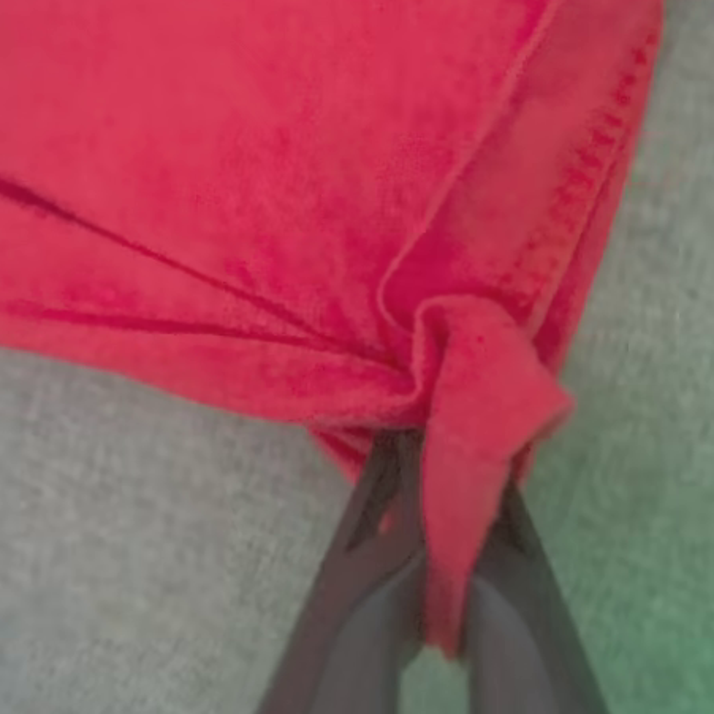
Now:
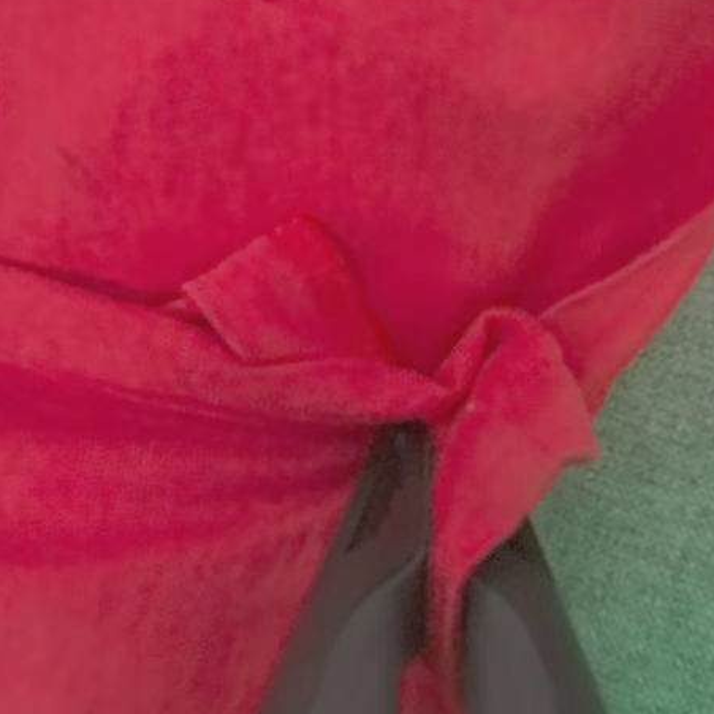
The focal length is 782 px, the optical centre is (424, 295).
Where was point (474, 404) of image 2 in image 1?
moved
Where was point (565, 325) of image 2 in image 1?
moved
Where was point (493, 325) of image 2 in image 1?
moved
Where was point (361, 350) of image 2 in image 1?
moved
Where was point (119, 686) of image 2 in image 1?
out of view
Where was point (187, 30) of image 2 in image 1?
out of view
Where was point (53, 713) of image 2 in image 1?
out of view
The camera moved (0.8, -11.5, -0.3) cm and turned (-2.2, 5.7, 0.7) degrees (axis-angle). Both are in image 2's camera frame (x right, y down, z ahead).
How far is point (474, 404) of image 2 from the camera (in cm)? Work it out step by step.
In image 1: it moved, so can't triangulate
Depth ≈ 8.4 cm
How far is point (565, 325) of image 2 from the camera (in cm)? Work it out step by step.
In image 1: it moved, so can't triangulate
Depth ≈ 8.9 cm
